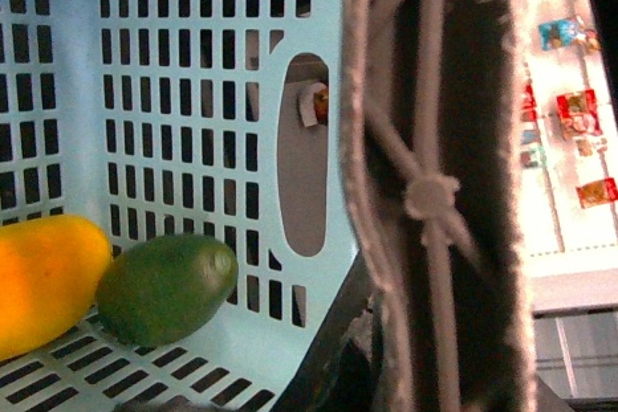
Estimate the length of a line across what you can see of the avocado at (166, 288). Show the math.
Real span ~ 8.4 cm
Edges: (98, 312), (238, 265)
Span in pixels = sqrt((238 - 98)**2 + (312 - 265)**2) = 148 px
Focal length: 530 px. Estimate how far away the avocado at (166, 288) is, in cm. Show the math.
Distance from the camera = focal length * real span / span in pixels = 530 * 8.4 / 148 = 30.1 cm
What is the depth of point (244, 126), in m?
0.294
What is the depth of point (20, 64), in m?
0.309
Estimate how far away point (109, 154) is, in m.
0.340
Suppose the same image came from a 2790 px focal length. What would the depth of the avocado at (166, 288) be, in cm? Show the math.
Distance from the camera = focal length * real span / span in pixels = 2790 * 8.4 / 148 = 158.4 cm
